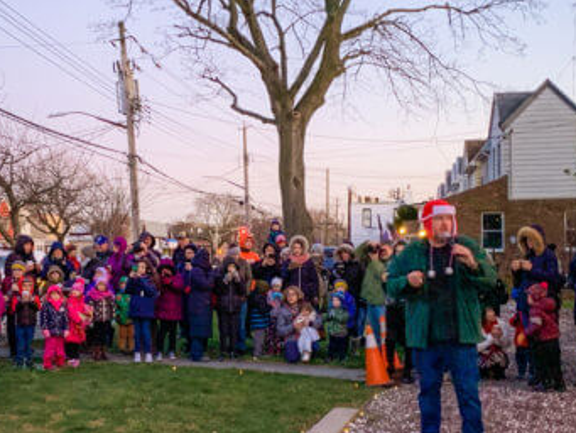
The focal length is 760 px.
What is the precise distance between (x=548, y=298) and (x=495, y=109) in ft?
102

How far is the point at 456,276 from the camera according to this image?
6.12 meters

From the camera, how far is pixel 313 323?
40.8 ft

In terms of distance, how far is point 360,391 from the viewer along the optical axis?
31.9 feet

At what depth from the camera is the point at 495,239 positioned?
105 feet

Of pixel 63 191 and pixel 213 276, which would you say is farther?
pixel 63 191

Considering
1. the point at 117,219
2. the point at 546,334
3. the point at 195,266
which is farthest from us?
the point at 117,219

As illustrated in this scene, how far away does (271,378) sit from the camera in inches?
419

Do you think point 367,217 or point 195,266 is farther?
point 367,217

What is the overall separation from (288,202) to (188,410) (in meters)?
11.3

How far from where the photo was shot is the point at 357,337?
42.6ft

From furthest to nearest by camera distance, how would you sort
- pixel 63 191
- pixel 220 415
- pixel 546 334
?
pixel 63 191 → pixel 546 334 → pixel 220 415

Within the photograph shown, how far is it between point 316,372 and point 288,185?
28.0ft

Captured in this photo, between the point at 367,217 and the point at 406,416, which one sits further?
the point at 367,217

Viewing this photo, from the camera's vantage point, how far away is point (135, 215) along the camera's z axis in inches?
932

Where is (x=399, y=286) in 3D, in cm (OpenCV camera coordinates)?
(87, 56, 619)

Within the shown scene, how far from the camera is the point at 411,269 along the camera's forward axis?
250 inches

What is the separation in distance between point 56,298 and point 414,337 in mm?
6807

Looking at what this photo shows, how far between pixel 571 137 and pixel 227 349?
76.8 ft

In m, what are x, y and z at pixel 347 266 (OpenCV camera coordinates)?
(0.94, 0.83, 12.70)

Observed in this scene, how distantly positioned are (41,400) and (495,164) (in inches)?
1295

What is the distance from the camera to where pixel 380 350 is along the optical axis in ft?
35.0

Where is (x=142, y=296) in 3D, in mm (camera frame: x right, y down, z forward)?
(-2357, 1304, 12141)
